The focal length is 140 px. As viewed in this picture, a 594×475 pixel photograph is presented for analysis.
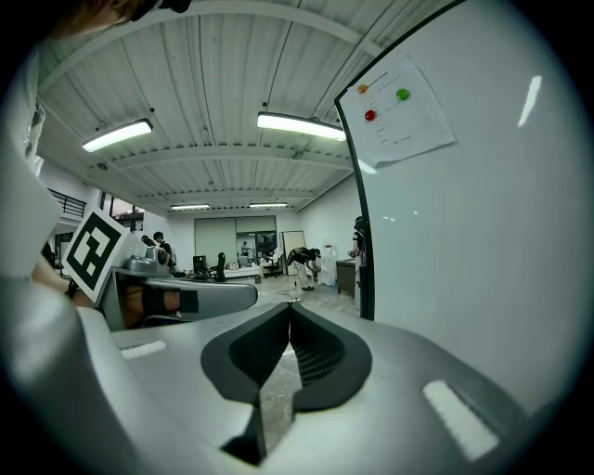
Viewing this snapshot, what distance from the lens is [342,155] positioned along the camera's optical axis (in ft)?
8.280

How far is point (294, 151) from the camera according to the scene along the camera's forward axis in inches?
75.20

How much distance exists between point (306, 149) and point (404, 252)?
258.4 cm

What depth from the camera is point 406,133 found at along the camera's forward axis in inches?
8.37

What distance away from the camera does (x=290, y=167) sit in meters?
2.847

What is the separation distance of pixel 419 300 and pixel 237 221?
15.148 feet

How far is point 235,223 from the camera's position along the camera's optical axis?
168.29 inches

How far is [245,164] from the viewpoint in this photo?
2.534 m

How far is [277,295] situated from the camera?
10.898 feet

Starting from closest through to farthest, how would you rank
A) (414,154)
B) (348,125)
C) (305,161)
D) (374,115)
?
(414,154) → (374,115) → (348,125) → (305,161)

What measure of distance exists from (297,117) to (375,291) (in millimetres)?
1756

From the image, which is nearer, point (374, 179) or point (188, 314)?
point (188, 314)

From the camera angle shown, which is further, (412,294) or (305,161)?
(305,161)

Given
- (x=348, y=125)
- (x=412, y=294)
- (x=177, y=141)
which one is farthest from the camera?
(x=177, y=141)

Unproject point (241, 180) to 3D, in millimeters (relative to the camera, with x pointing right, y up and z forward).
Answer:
(-1280, 1314, 3133)

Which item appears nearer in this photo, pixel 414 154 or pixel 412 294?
pixel 414 154

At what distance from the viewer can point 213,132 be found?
1.553 metres

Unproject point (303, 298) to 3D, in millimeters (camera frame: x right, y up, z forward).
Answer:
(204, -1449, 3042)

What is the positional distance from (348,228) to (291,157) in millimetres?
2218

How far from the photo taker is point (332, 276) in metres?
3.782

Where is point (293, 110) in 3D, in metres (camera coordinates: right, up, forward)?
(-0.016, 1.583, 1.443)

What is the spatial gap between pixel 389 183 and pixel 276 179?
3.377 m

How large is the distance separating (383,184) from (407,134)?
0.124m
